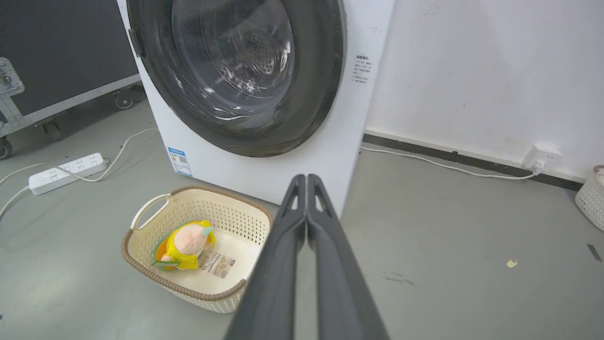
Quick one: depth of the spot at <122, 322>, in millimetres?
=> 490 mm.
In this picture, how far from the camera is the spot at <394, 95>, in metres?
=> 0.932 m.
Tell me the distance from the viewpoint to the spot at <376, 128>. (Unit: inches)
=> 41.0 in.
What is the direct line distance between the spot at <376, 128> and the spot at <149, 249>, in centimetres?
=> 93.9 cm.
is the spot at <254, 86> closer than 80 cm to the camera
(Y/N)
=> Y.
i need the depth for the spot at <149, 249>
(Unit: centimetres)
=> 54.5 cm.
